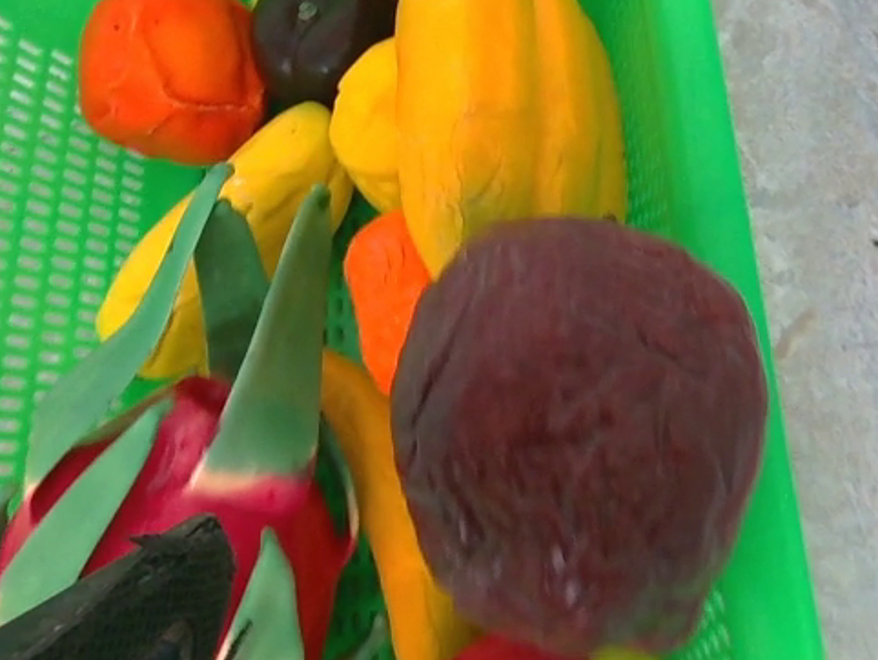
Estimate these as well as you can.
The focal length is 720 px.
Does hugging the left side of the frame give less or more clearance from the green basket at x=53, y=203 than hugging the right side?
less
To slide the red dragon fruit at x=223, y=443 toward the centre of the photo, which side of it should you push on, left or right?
left
